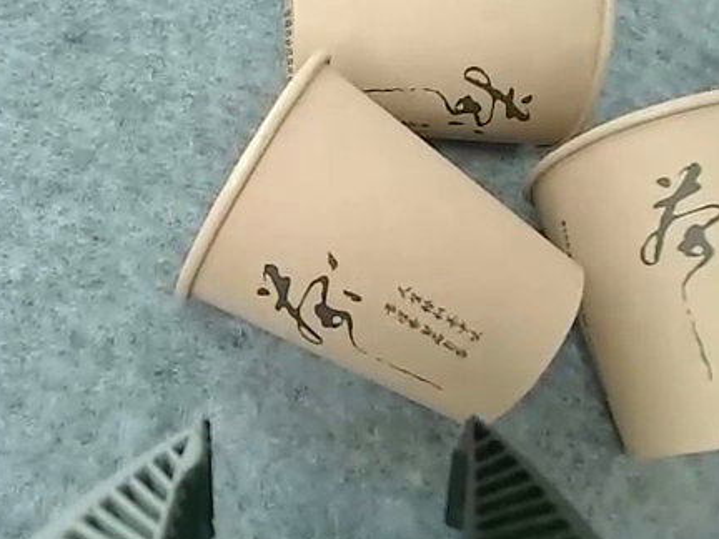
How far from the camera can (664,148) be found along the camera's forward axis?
0.185 meters

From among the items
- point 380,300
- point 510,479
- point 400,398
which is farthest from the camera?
point 400,398

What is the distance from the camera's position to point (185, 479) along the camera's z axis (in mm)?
107

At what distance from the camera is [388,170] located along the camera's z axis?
0.166 meters

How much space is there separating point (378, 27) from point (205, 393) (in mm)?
106

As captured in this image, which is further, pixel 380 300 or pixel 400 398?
pixel 400 398

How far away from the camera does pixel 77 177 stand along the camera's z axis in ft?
0.707

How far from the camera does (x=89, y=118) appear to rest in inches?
8.84

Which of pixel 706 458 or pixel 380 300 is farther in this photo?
pixel 706 458

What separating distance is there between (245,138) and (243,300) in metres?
0.078

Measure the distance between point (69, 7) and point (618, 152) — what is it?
17.1 cm

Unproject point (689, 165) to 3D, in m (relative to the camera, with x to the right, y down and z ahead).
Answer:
(0.076, -0.024, 0.183)

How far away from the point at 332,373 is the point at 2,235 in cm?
9.9

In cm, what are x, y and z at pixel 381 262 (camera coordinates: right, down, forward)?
(0.5, -0.2, 16.3)

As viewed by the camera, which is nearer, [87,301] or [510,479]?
[510,479]

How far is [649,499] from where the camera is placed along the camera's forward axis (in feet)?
0.690

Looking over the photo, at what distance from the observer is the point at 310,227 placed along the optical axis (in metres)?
0.160

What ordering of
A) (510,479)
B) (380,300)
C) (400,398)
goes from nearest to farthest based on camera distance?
1. (510,479)
2. (380,300)
3. (400,398)

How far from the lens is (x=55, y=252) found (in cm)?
20.4

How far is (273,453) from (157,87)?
0.393ft

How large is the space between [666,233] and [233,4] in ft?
0.508

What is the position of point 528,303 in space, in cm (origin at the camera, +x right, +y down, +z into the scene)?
(3.7, 0.8, 17.0)

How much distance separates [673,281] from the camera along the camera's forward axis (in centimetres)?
18.3
